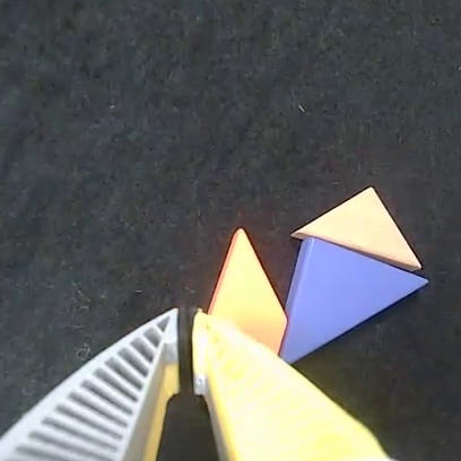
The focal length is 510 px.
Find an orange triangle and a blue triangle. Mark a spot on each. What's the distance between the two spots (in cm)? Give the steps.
Orange triangle: pixel (359, 224), depth ≈ 18.3 cm
Blue triangle: pixel (342, 286), depth ≈ 17.6 cm
Difference across the image ≈ 2.3 cm
Depth difference = 18.3 - 17.6 = 0.7 cm
Straight-line distance = √(difference across the image² + depth difference²) = √(2.3² + 0.7²) = 2.4 cm
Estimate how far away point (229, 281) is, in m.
0.169
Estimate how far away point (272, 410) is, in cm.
9.8
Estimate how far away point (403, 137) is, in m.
0.202
